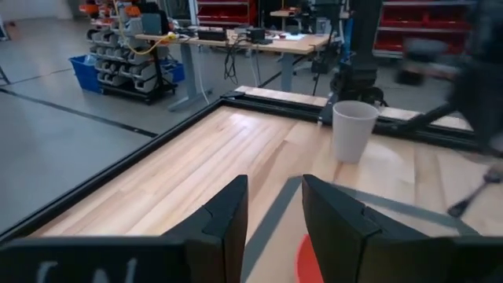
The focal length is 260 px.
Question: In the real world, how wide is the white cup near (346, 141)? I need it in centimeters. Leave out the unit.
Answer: 7.2

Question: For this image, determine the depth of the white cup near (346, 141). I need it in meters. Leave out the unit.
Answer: 0.498

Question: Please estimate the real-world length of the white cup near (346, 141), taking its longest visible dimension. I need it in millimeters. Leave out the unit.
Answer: 125

